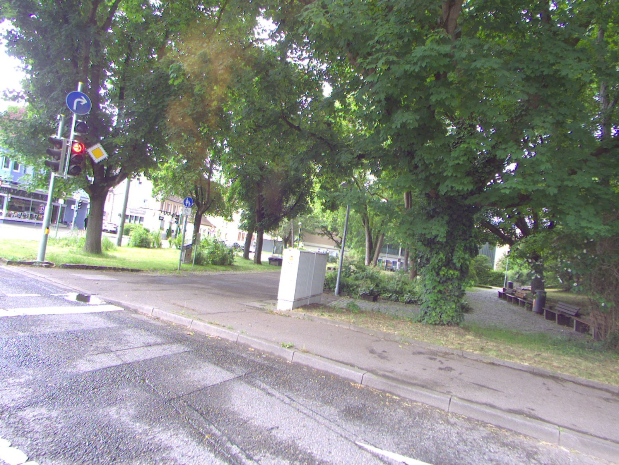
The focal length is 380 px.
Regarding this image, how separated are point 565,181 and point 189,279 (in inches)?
440

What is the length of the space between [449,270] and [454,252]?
425mm

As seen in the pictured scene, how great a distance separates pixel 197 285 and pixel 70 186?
871cm

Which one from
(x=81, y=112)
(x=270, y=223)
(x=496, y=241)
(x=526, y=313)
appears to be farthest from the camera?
(x=496, y=241)

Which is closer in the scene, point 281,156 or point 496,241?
point 281,156

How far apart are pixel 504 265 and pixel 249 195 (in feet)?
175

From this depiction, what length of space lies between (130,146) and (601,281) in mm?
15549

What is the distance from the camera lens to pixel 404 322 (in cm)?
859

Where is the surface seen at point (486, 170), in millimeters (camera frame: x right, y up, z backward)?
(3814, 1281, -8159)

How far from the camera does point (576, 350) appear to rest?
772cm

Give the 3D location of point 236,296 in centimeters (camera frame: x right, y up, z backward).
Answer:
(-196, -167, -1028)

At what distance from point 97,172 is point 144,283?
732cm

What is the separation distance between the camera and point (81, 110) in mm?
10637

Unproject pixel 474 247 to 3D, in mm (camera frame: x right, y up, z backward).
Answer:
(3561, -320, -8169)

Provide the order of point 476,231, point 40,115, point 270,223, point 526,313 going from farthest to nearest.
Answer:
1. point 270,223
2. point 526,313
3. point 40,115
4. point 476,231

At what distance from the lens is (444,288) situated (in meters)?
8.20

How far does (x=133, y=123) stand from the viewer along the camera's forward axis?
11880mm

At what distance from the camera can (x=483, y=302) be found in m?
20.7

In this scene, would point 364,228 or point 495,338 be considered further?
point 364,228

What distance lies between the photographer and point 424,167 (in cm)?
691

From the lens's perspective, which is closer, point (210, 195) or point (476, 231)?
point (476, 231)

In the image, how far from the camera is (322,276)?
10.1 meters

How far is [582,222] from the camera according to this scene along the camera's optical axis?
19.1 ft
